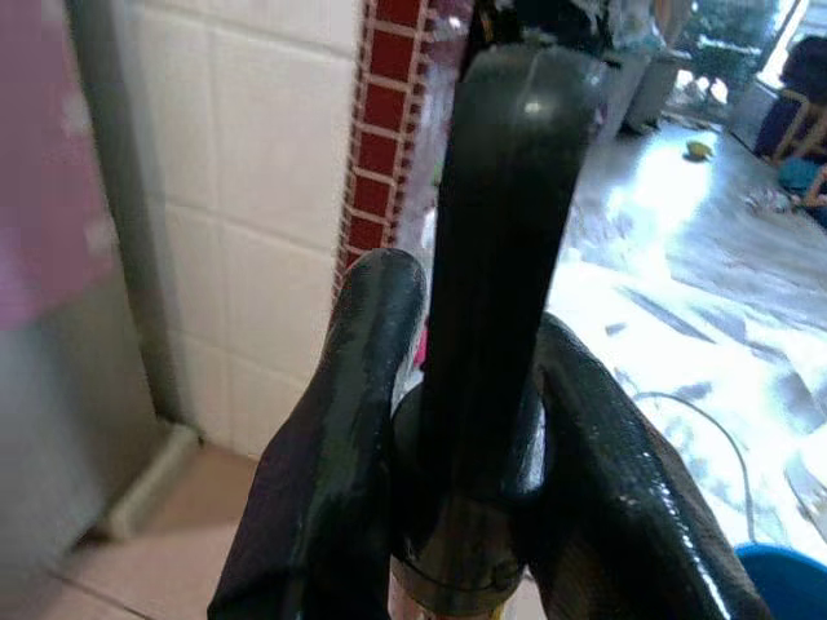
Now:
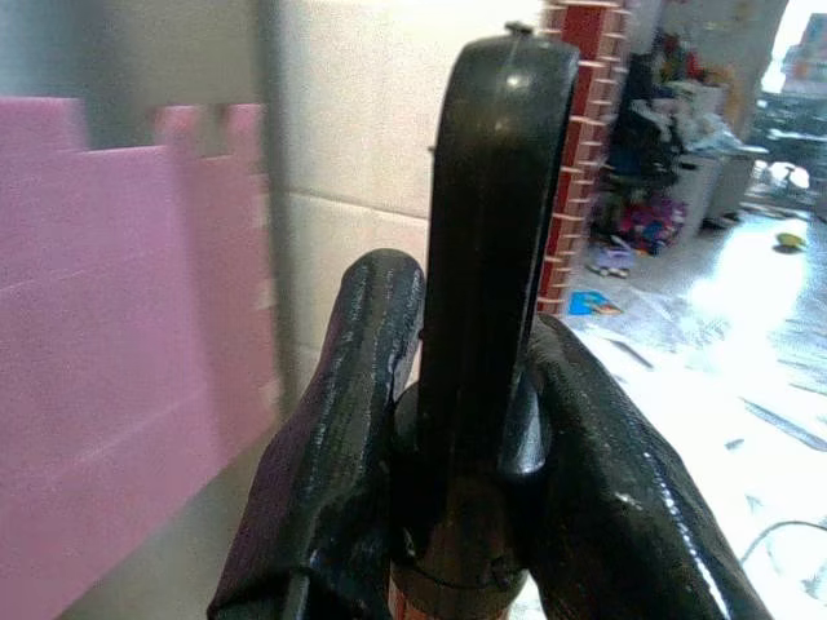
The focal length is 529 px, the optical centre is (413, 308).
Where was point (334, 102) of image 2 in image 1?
out of view
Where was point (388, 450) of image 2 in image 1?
on the gripper
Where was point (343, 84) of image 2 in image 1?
out of view
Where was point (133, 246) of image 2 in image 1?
out of view
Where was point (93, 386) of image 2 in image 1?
out of view
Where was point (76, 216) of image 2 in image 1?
out of view
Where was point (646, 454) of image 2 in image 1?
on the gripper
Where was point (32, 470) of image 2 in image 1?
out of view
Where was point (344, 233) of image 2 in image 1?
[182, 51]
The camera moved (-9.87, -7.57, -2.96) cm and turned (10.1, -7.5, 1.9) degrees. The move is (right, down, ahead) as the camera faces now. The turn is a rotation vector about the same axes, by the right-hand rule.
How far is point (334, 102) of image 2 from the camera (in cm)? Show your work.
Match in image 1: out of view, so can't triangulate
Depth ≈ 65.5 cm
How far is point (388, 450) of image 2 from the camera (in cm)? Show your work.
Match in image 1: it moves with the camera, so can't triangulate
Depth ≈ 6.3 cm
